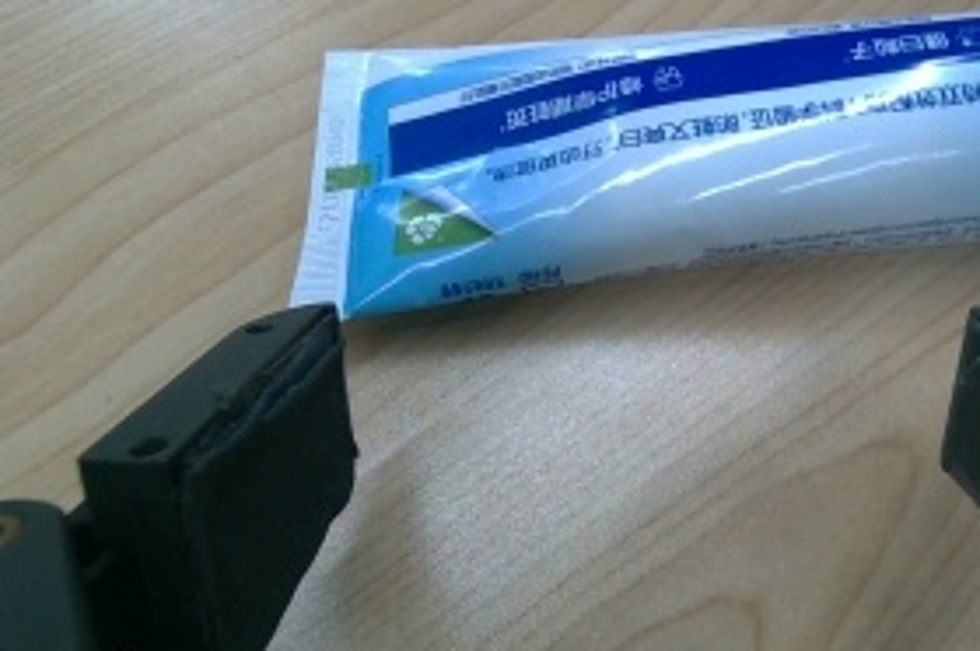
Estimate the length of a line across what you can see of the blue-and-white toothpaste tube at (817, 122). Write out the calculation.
Actual size ~ 3.5 cm
Edges: (811, 31), (826, 251)
Apparent size = sqrt((826 - 811)**2 + (251 - 31)**2) = 221 px
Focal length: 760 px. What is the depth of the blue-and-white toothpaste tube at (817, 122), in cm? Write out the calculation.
Depth = focal length * actual size / apparent size = 760 * 3.5 / 221 = 12.0 cm
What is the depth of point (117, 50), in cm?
15.3
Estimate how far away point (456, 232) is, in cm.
11.9
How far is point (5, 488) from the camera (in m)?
0.114
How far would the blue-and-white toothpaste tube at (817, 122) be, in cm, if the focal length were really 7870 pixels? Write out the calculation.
Depth = focal length * actual size / apparent size = 7870 * 3.5 / 221 = 124.6 cm
